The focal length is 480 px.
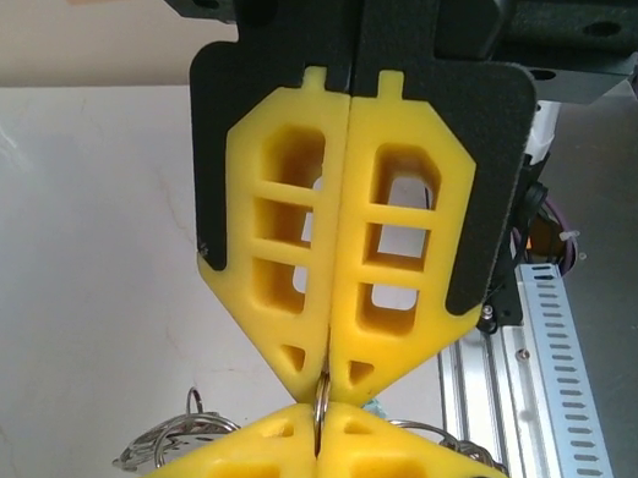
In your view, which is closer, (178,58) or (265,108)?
(265,108)

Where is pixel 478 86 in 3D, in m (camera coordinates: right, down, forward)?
(0.022, -0.021, 0.068)

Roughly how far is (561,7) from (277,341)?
7.7 centimetres

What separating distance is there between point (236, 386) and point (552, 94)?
0.391m

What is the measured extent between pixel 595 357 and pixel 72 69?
2.638 feet

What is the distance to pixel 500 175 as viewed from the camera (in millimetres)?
71

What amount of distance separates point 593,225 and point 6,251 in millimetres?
666

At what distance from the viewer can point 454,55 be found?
68mm

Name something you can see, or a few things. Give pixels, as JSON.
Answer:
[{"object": "keyring", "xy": [320, 401]}]

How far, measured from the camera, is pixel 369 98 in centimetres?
7.2

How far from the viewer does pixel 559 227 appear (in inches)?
20.32

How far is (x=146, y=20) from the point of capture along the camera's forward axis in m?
0.677

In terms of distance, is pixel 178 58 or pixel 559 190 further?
pixel 178 58

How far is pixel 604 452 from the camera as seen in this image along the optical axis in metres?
0.389

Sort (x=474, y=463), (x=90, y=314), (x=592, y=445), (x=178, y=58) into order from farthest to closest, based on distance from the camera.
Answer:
(x=178, y=58)
(x=90, y=314)
(x=592, y=445)
(x=474, y=463)

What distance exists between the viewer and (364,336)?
0.283 ft

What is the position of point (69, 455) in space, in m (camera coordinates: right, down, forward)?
(-0.219, 0.190, 0.410)

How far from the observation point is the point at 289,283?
0.097 m
